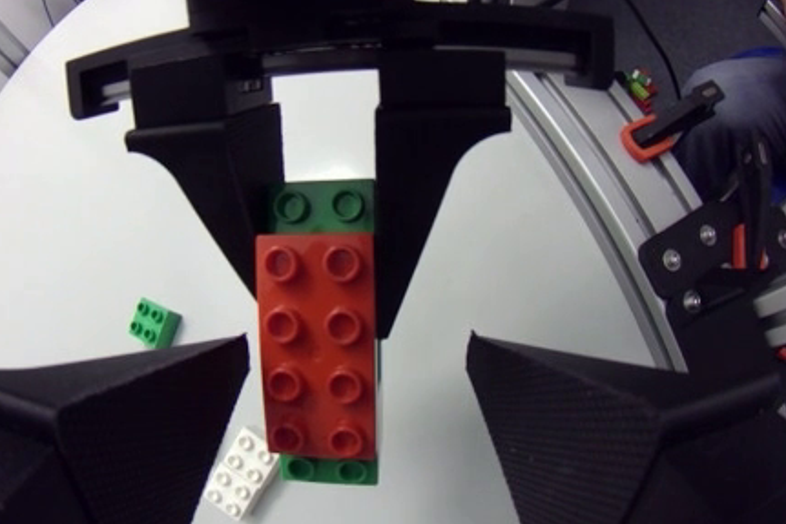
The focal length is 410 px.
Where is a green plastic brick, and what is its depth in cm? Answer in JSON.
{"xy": [325, 209], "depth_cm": 11.4}
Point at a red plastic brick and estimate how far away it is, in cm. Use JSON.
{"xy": [321, 351], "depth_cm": 10.3}
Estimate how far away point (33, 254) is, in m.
0.365
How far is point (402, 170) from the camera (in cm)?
9.5
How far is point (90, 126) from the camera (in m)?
0.415
